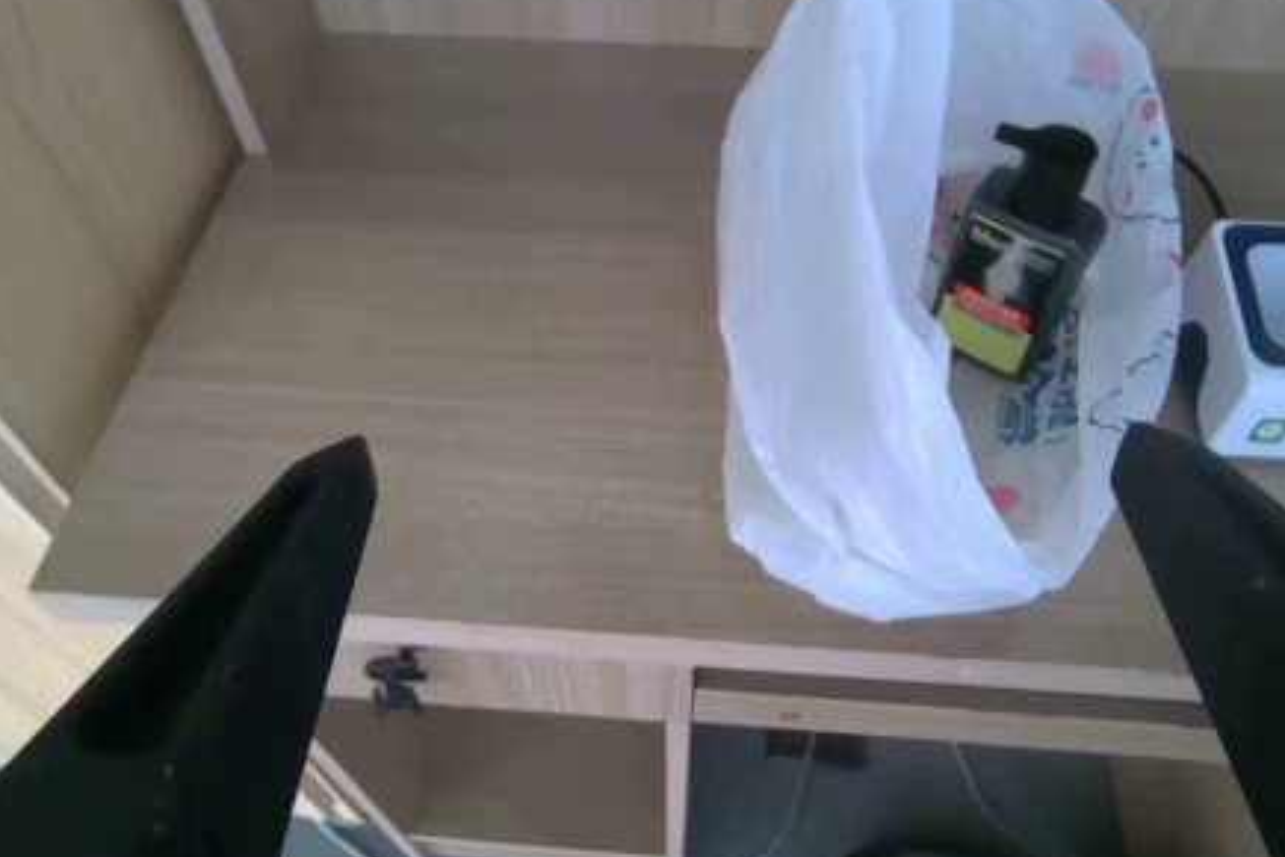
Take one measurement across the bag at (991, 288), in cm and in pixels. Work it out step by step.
True size ~ 21.2 cm
Opposite edges: (722, 288), (1177, 288)
Size in pixels = 1177 - 722 = 455 px
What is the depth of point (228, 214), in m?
0.610
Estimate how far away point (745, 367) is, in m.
0.432
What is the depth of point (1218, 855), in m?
0.924
